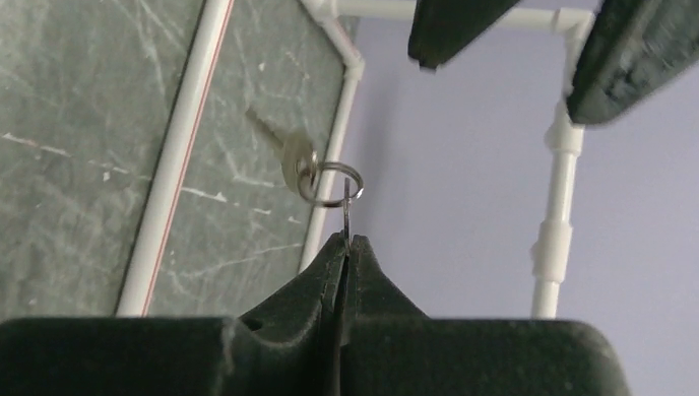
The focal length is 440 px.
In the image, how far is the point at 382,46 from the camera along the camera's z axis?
0.835 metres

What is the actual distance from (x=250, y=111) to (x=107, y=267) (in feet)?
0.791

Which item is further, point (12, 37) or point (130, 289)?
point (130, 289)

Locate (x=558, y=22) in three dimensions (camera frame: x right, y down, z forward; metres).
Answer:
(0.252, -0.211, 0.515)

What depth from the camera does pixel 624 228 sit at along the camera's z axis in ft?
2.068

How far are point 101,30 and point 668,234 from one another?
72.6 centimetres

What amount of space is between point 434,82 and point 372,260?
2.387 ft

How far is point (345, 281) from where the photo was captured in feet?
0.334

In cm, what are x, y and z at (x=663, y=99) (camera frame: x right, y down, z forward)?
(47.5, -15.0, 64.0)

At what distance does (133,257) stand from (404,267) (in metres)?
0.450

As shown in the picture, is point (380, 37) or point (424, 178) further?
point (380, 37)

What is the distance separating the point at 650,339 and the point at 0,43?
775 millimetres

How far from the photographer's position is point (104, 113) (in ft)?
1.222

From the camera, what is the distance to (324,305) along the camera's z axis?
0.088m

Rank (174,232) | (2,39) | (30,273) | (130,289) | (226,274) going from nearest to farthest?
1. (2,39)
2. (30,273)
3. (130,289)
4. (174,232)
5. (226,274)

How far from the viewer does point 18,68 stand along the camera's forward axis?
0.306 m

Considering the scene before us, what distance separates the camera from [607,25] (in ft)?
0.257

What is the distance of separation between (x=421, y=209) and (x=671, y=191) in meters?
0.372

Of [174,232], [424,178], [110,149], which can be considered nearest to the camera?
[110,149]

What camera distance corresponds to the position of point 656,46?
83 millimetres

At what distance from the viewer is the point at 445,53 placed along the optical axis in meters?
0.137

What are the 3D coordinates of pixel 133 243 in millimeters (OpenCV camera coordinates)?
(-204, 43, 425)

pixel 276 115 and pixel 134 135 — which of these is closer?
pixel 134 135
